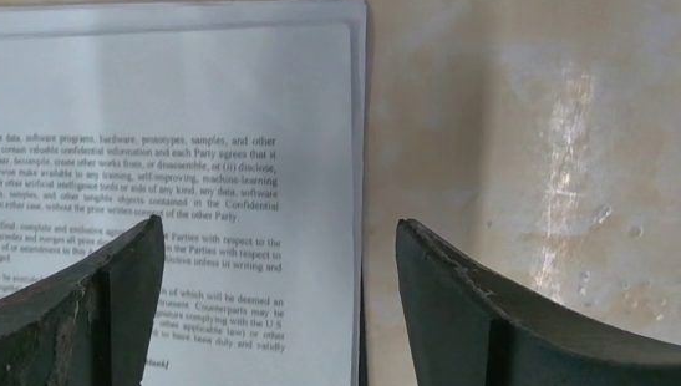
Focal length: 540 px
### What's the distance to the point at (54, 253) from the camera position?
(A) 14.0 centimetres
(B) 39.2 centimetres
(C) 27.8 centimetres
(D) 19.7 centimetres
(D) 19.7 centimetres

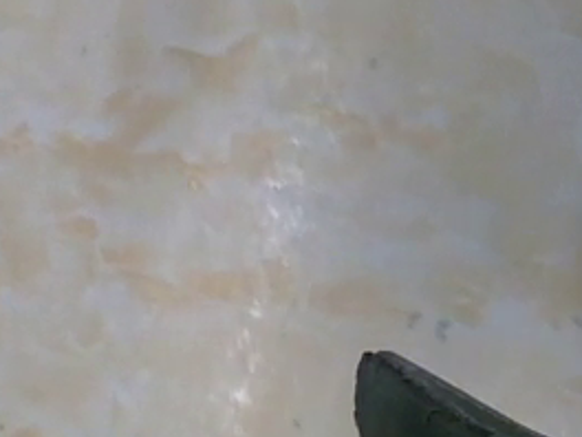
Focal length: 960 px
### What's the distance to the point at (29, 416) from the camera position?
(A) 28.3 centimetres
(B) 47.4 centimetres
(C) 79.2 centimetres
(A) 28.3 centimetres

